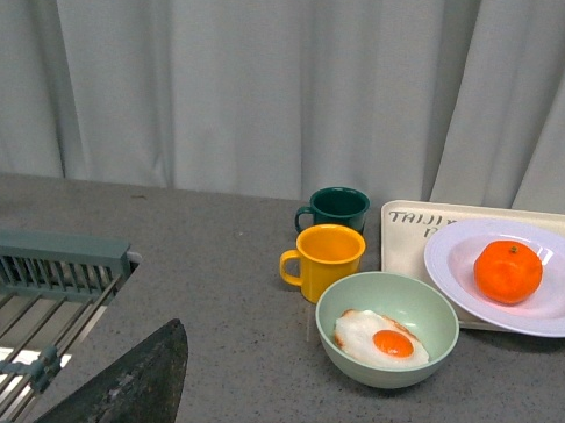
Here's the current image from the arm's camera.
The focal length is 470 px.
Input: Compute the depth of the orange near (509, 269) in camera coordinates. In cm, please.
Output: 51.9 cm
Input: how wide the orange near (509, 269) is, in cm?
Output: 7.2 cm
